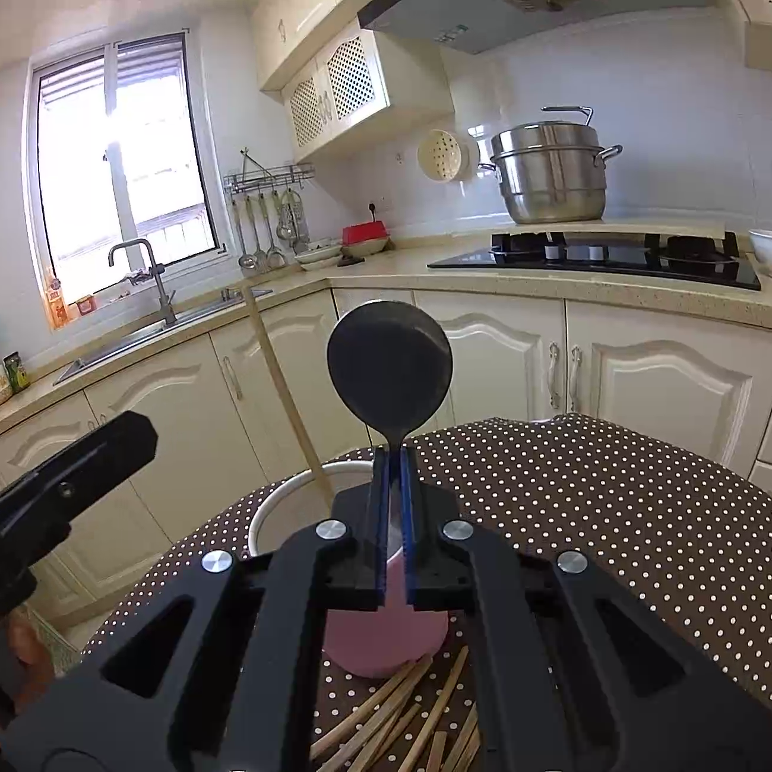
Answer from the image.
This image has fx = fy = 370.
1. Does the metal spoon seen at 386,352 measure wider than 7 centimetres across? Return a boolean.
false
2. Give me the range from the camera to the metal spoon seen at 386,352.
Close to 11.4 centimetres.
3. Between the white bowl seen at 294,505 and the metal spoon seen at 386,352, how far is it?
approx 10.4 centimetres
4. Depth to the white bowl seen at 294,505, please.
Somewhere near 17.0 centimetres.
